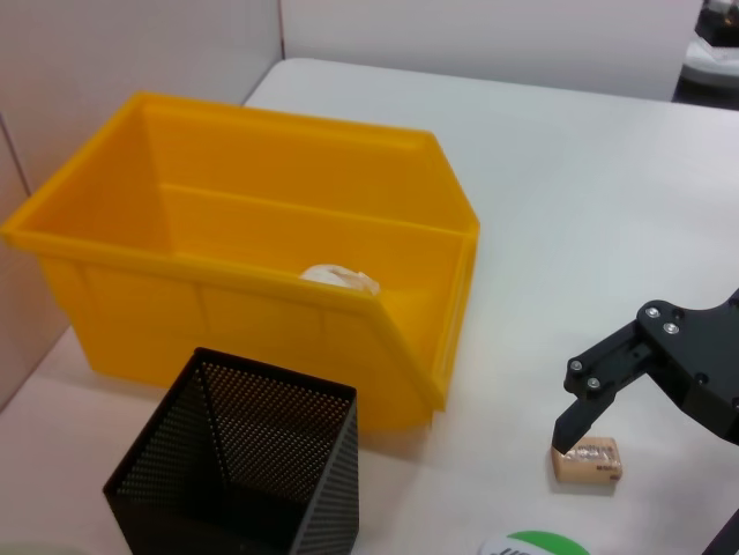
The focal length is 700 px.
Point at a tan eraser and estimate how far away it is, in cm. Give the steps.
Position in the image: (590, 460)
Opposite edges: (552, 461), (620, 461)
Apparent span = 620 - 552 = 68 px
Real span ≈ 3.4 cm
Depth = focal length · real span / apparent span = 700 · 3.4 / 68 = 35.0 cm
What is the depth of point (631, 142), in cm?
60.9
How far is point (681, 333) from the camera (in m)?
0.267
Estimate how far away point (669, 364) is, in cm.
26.7
